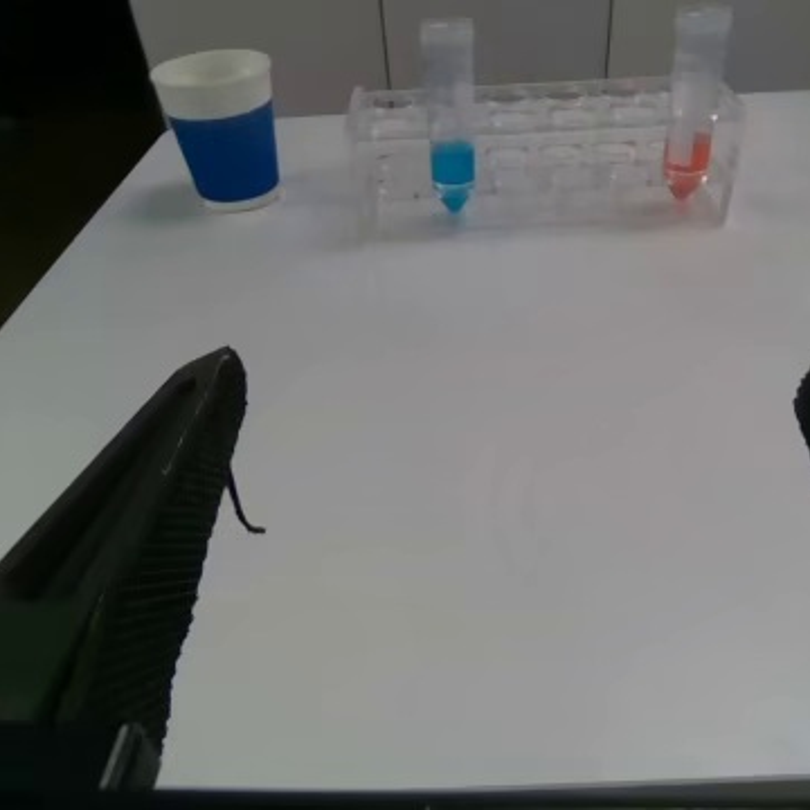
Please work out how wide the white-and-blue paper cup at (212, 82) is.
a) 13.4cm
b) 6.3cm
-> b
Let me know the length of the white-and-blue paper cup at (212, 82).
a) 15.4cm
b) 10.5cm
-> b
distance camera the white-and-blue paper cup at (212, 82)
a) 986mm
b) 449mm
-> b
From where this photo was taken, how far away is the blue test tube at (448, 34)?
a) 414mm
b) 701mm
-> a
